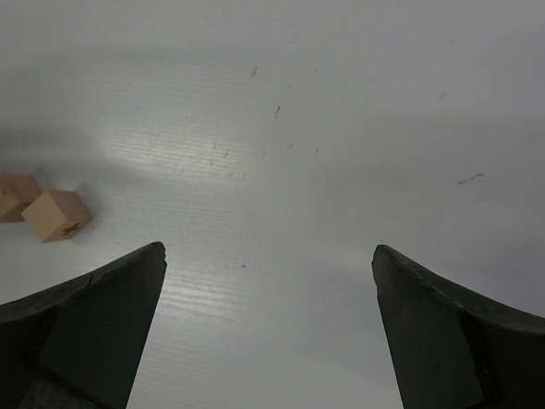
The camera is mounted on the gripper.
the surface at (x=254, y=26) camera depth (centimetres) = 28.2
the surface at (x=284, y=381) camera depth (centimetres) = 27.8
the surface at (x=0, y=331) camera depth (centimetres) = 6.5
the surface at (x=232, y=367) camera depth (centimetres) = 28.4
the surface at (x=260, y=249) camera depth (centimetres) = 28.1
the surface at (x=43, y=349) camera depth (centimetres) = 7.6
